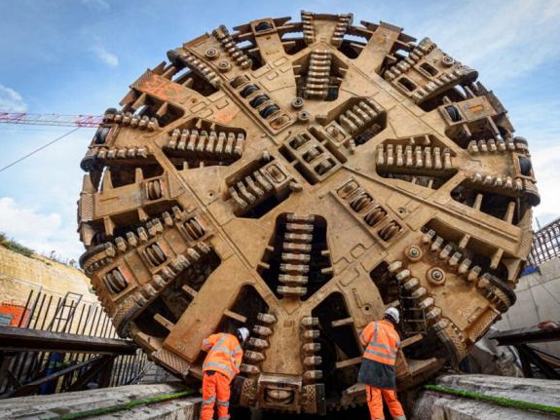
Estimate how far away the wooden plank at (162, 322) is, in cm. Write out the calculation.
Edges: (154, 315), (173, 327)
True size ~ 34.5 cm
Size in pixels = sqrt((173 - 154)**2 + (327 - 315)**2) = 22 px
Focal length ~ 350 px
Depth = focal length * true size / size in pixels = 350 * 34.5 / 22 = 548.9 cm
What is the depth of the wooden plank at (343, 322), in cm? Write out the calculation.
Edges: (331, 324), (353, 320)
True size ~ 32.8 cm
Size in pixels = sqrt((353 - 331)**2 + (324 - 320)**2) = 22 px
Depth = focal length * true size / size in pixels = 350 * 32.8 / 22 = 521.8 cm
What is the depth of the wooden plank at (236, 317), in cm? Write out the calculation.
Edges: (224, 311), (247, 320)
True size ~ 37.6 cm
Size in pixels = sqrt((247 - 224)**2 + (320 - 311)**2) = 25 px
Depth = focal length * true size / size in pixels = 350 * 37.6 / 25 = 526.4 cm
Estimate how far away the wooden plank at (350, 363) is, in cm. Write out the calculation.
Edges: (335, 365), (361, 359)
True size ~ 37.5 cm
Size in pixels = sqrt((361 - 335)**2 + (365 - 359)**2) = 27 px
Depth = focal length * true size / size in pixels = 350 * 37.5 / 27 = 486.1 cm
